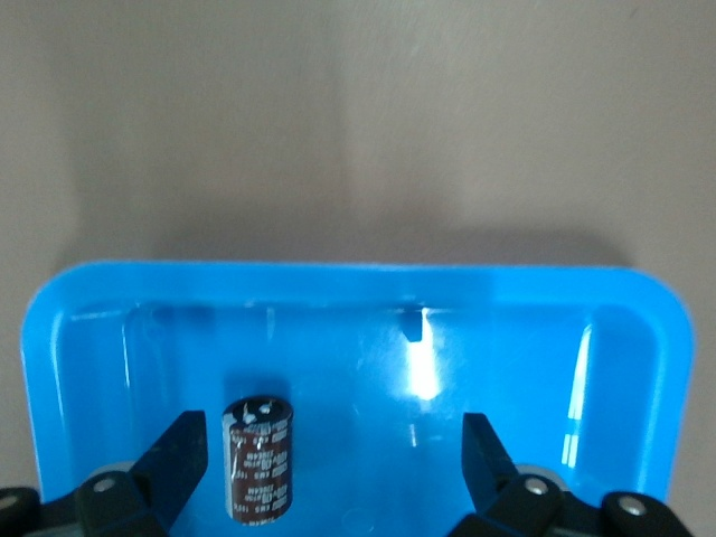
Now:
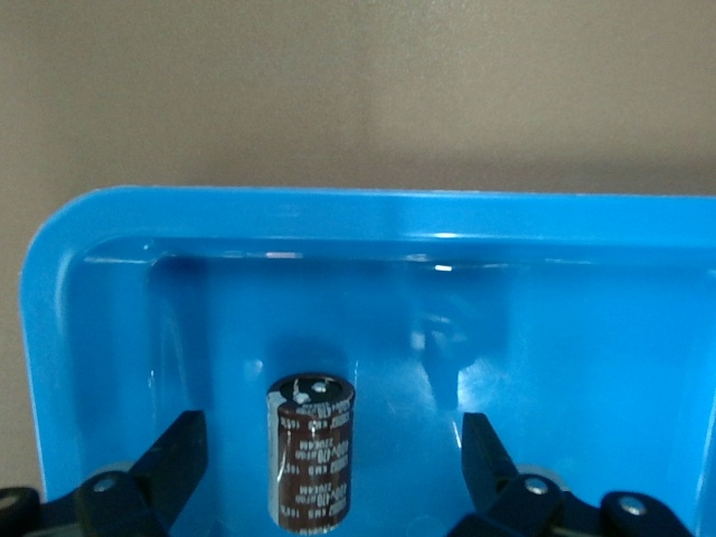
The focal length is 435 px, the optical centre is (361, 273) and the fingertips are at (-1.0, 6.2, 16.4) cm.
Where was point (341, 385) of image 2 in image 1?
[283, 407]
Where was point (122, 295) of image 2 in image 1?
[104, 339]
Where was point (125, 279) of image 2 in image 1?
[107, 326]
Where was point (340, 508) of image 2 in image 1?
[282, 504]
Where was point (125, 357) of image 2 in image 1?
[108, 386]
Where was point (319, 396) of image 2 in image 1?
[263, 417]
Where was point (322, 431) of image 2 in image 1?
[266, 445]
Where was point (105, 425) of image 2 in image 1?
[92, 439]
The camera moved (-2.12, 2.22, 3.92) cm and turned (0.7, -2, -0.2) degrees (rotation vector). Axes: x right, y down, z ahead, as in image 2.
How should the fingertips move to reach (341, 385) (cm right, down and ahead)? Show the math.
In image 1: (283, 407)
Lens distortion: small
Corrected for the turn = (283, 407) rotated by (-0.7, 2, 0.2) degrees = (298, 412)
Disparity in x = 298 − 341 = -43 px
Pixels from centre = 298 − 361 = -63 px
Depth = (focal length × move right − pixels from centre × move ahead) / disparity = (435 × (-2.12) − (-63) × 3.92) / (-43) = (-922.2 − (-246.96)) / (-43) = -675.24 / (-43) = 15.7 cm
Right of the camera = (x − centre x) × depth / focal length = (341 − 361) × 15.7 / 435 = -0.7 cm
Down from the camera = (y − centre y) × depth / focal length = (385 − 273) × 15.7 / 435 = 4.0 cm
From the fingertips = (right, down, depth) − fingertips = (-0.7, 4.0, 15.7) − (-1.0, 6.2, 16.4) = (0.3, -2.2, -0.7) cm
Is that point where the fingertips would close? no
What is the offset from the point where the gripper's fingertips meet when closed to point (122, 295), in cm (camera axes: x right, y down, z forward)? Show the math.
In image 1: (104, 339)
Lens distortion: small
Corrected for the turn = (104, 339) rotated by (-0.7, 2, 0.2) degrees = (123, 342)
Disparity in y = 342 − 295 = 47 px
Pixels from centre = 342 − 273 = 69 px
Depth = (focal length × move down − pixels from centre × move ahead) / disparity = (435 × 2.22 − 69 × 3.92) / 47 = (965.7 − 270.48) / 47 = 695.22 / 47 = 14.8 cm
Right of the camera = (x − centre x) × depth / focal length = (122 − 361) × 14.8 / 435 = -8.1 cm
Down from the camera = (y − centre y) × depth / focal length = (295 − 273) × 14.8 / 435 = 0.7 cm
From the fingertips = (right, down, depth) − fingertips = (-8.1, 0.7, 14.8) − (-1.0, 6.2, 16.4) = (-7.1, -5.5, -1.6) cm
Is that point where the fingertips would close? no
